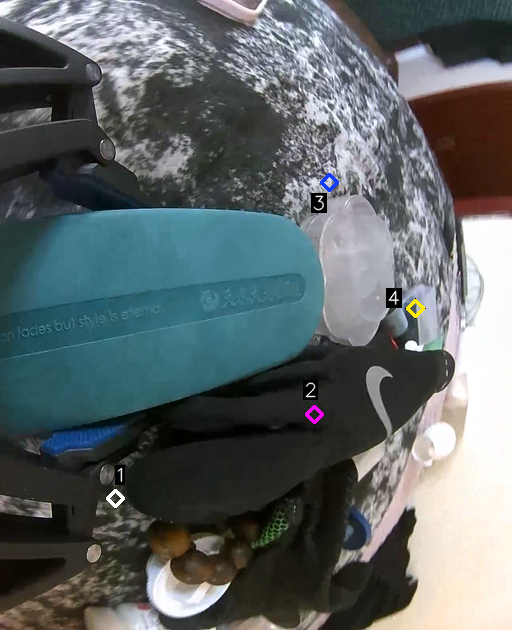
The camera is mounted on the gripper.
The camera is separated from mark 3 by 17 centimeters.
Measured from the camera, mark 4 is 24 centimeters away.
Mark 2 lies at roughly 10 centimeters from the camera.
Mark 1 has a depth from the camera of 10 centimeters.
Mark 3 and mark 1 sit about 22 centimeters from each other.
